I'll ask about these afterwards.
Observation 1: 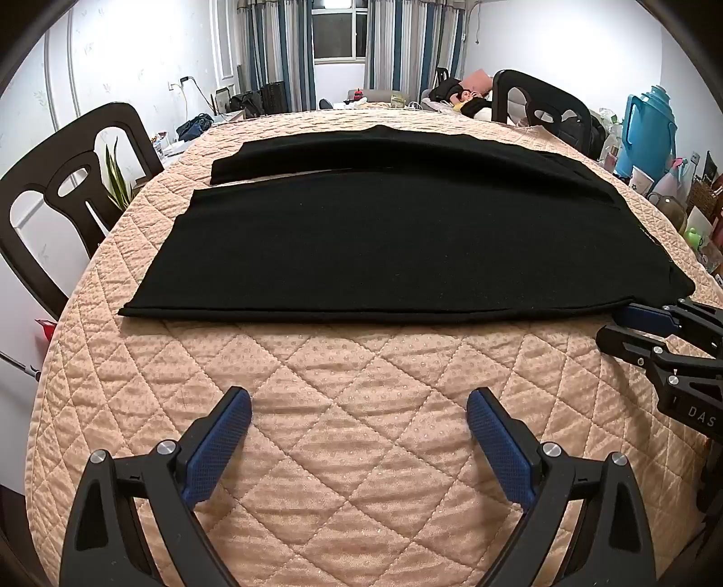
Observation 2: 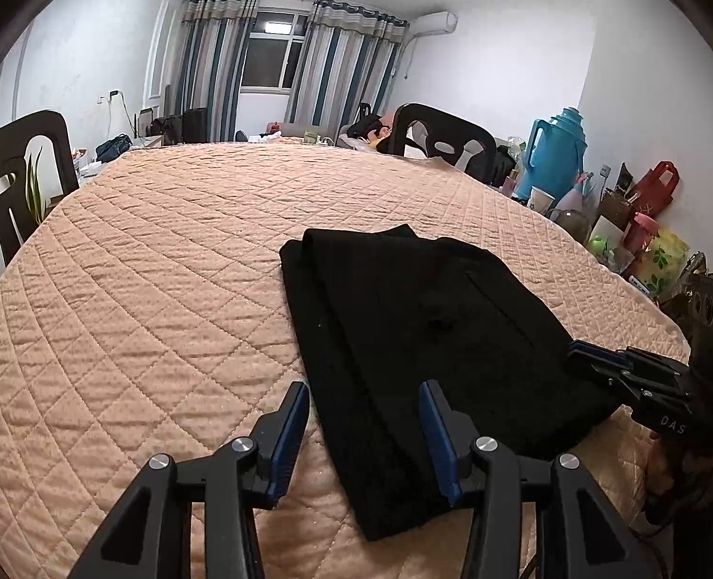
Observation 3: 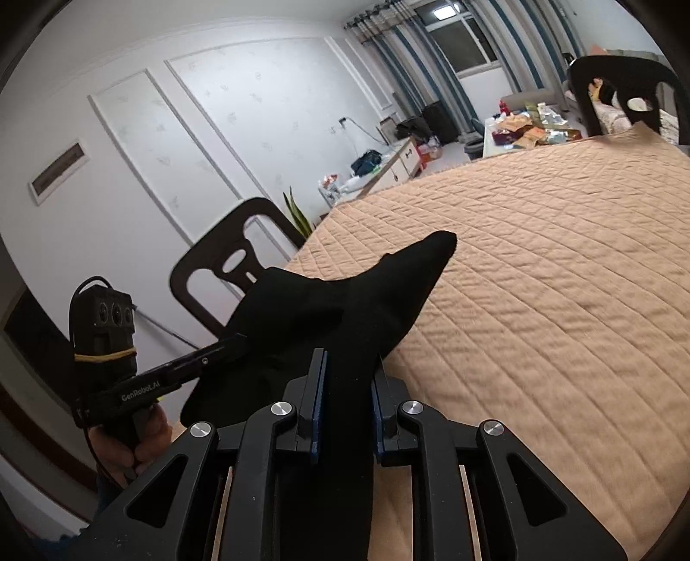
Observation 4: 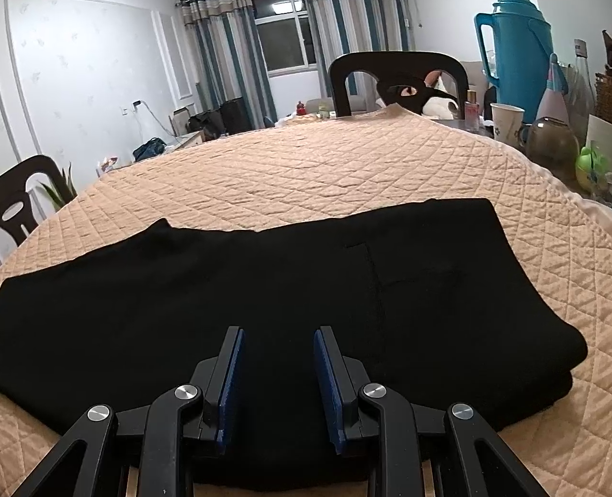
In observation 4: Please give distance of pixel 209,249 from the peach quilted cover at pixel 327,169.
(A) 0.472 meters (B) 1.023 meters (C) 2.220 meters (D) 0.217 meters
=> D
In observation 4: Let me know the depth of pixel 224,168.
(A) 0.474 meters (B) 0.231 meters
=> A
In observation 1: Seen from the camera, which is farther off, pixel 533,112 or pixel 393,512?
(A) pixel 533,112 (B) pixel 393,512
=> A
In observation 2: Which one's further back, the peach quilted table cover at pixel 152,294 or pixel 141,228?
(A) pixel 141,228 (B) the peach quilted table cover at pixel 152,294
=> A
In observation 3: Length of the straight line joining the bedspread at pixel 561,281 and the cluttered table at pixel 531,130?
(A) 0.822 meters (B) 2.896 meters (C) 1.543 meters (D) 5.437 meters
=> C
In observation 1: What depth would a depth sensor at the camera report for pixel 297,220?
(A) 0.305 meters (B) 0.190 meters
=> B
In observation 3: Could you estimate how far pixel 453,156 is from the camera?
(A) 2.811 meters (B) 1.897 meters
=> A
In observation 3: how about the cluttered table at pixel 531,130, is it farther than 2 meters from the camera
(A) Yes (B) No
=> B
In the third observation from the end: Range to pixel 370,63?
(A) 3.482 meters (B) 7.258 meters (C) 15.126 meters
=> A
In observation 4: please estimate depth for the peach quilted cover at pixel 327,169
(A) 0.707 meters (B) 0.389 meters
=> B
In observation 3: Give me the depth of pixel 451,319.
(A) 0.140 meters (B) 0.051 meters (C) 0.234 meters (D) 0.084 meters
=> C
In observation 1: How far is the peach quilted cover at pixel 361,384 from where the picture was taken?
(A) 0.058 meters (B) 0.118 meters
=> B
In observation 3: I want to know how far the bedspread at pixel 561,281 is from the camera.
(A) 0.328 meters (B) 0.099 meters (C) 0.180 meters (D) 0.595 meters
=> C
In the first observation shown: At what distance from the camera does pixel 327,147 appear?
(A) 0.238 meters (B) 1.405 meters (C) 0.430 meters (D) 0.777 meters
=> A
